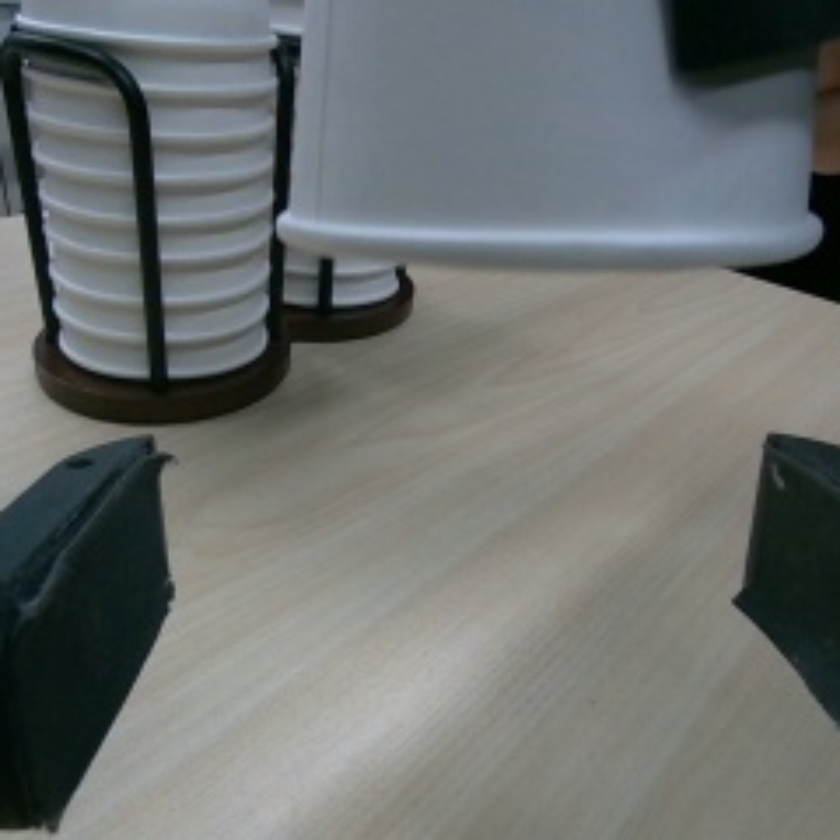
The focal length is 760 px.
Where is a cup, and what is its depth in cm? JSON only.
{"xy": [516, 141], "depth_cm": 9.2}
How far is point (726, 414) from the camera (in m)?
0.341
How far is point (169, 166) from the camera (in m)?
0.252
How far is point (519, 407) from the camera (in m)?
0.328
